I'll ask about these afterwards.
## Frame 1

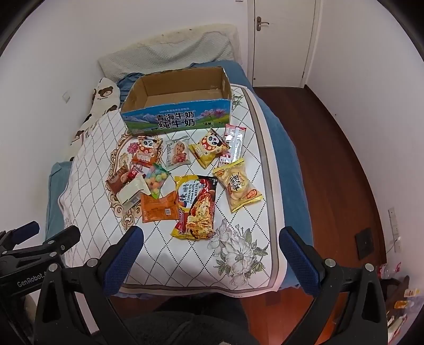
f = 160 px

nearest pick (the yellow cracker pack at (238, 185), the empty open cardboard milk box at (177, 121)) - The yellow cracker pack
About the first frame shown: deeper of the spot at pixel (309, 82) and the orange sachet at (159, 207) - The spot at pixel (309, 82)
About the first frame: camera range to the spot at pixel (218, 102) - 45.0 centimetres
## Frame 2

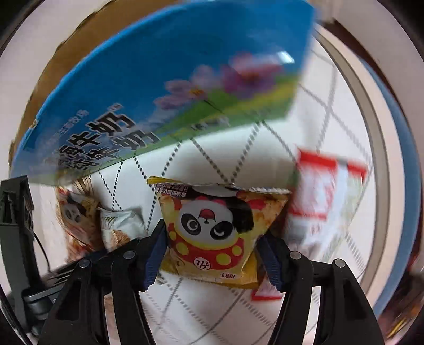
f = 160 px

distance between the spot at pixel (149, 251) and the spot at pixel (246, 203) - 5.8 centimetres
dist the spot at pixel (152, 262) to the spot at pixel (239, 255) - 5.1 centimetres
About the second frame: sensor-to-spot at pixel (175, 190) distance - 9.7 centimetres
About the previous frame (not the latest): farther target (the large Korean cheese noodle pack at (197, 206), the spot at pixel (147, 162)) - The spot at pixel (147, 162)
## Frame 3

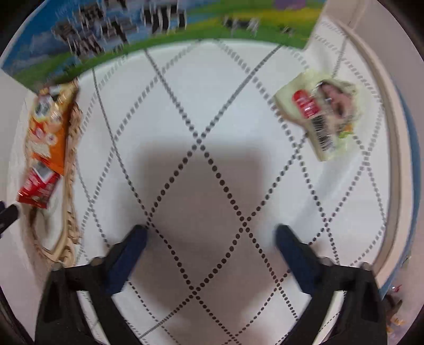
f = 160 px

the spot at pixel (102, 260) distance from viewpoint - 6.0 centimetres
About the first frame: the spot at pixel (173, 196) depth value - 47.4 centimetres
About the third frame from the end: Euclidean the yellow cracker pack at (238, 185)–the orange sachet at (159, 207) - 24.1 centimetres
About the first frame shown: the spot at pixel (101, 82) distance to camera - 115.5 centimetres
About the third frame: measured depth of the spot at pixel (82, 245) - 10.8 centimetres
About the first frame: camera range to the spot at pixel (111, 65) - 120.8 centimetres
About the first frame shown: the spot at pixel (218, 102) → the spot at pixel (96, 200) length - 53.7 centimetres
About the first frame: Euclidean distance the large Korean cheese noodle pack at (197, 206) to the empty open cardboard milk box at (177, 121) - 28.6 centimetres
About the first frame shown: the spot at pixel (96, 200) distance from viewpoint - 46.8 centimetres
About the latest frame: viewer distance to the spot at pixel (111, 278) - 5.3 centimetres
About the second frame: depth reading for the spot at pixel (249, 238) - 8.5 centimetres
